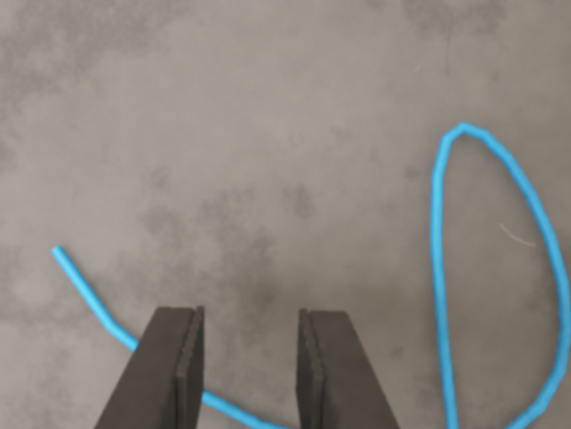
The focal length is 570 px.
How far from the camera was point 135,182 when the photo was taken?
0.605 feet

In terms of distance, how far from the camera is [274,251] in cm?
18.8

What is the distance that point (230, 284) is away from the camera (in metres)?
0.187

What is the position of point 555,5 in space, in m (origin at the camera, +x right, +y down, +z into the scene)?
(0.089, -0.069, 0.195)

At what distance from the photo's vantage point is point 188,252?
0.610 feet

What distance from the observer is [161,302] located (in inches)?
7.29

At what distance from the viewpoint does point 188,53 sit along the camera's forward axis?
7.32 inches

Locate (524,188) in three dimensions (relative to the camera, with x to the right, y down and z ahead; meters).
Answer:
(0.078, -0.008, 0.191)

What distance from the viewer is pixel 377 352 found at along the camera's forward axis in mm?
191

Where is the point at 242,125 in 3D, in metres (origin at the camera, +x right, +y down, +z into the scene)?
(-0.014, -0.029, 0.187)

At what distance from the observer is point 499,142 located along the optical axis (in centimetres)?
19.4

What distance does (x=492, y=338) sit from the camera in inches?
7.63
